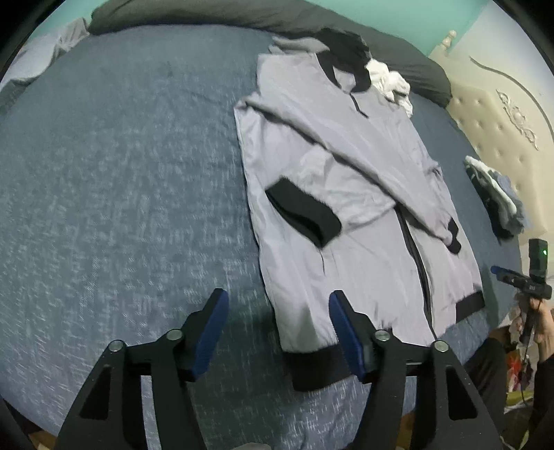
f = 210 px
farther from camera: the surface at (375, 294) or the surface at (370, 139)?
1) the surface at (375, 294) 2) the surface at (370, 139)
=> 2
Give the depth of the surface at (421, 227) relative to the camera.
1) 25.6 in 2) 11.7 in
=> 2
whats closer to the camera the surface at (305, 330) or the surface at (399, 259)
1) the surface at (399, 259) 2) the surface at (305, 330)
=> 2
Where along the depth axis is the surface at (225, 174), counting from the camera?
1) 9.0 in 2) 15.3 in 3) 43.9 in 4) 25.9 in
=> 1
Give me the depth of the surface at (144, 161).
1) 5.5 in 2) 7.9 in
=> 2
